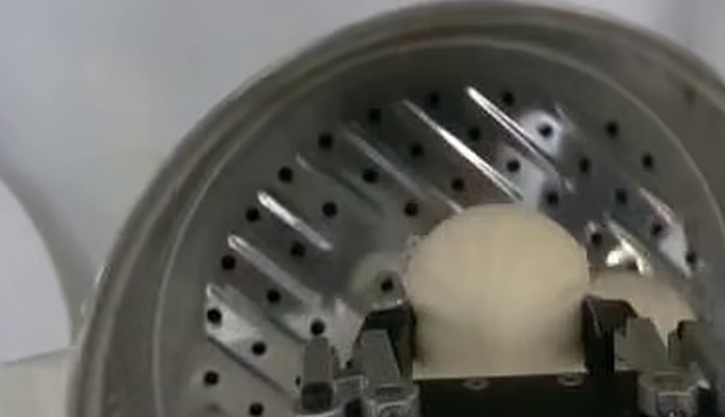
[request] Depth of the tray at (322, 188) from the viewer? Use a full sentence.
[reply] The camera sees the tray at (322, 188) at a depth of 29.8 centimeters.
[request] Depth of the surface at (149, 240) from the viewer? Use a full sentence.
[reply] The camera sees the surface at (149, 240) at a depth of 25.1 centimeters.
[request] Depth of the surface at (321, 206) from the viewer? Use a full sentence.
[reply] The camera sees the surface at (321, 206) at a depth of 29.9 centimeters.
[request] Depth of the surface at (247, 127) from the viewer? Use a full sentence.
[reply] The camera sees the surface at (247, 127) at a depth of 27.3 centimeters.
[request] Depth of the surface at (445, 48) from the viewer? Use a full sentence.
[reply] The camera sees the surface at (445, 48) at a depth of 28.6 centimeters.
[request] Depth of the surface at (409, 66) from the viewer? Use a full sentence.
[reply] The camera sees the surface at (409, 66) at a depth of 29.2 centimeters.
